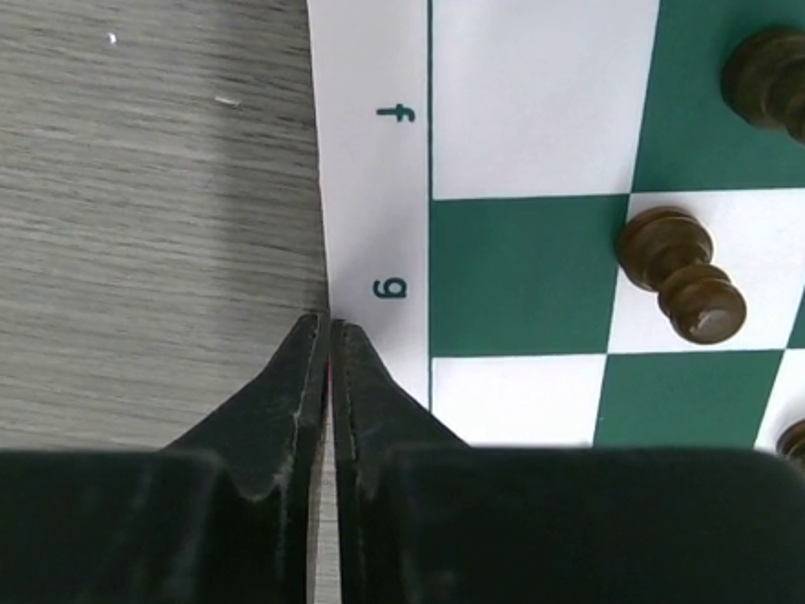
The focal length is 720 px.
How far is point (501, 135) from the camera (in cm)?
12.7
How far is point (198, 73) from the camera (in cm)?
12.5
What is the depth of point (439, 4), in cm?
11.7
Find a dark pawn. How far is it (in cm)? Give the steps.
Position in the image: (663, 245)
Endpoints: (634, 217), (735, 330)
Size in the image = sqrt((735 - 634)^2 + (330 - 217)^2) = 152 px
True size: about 2.8 cm
Distance = focal length * true size / size in the image = 720 * 2.8 / 152 = 13.3 cm
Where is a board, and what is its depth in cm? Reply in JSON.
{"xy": [517, 72], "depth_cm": 12.2}
